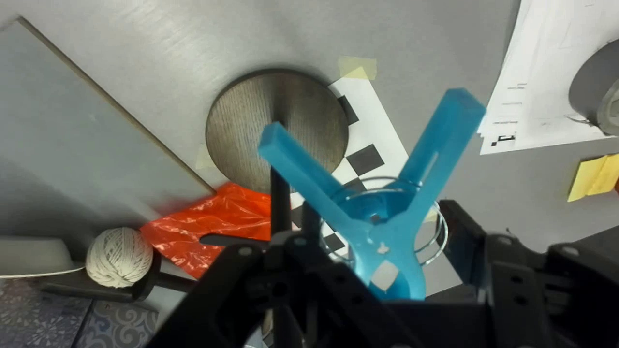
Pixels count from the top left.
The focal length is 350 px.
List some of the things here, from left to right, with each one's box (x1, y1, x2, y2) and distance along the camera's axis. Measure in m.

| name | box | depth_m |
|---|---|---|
| gray flat panel | [0, 22, 209, 254] | 0.428 |
| white string ball | [86, 227, 153, 288] | 0.445 |
| orange plastic bag | [140, 183, 270, 278] | 0.476 |
| round metal stand | [206, 70, 348, 193] | 0.393 |
| white paper sheet | [291, 77, 408, 208] | 0.430 |
| yellow sticky note | [338, 56, 377, 80] | 0.382 |
| white paper sheet | [479, 0, 619, 154] | 0.431 |
| yellow sticky note | [567, 156, 607, 202] | 0.508 |
| gray tape roll | [569, 40, 619, 135] | 0.381 |

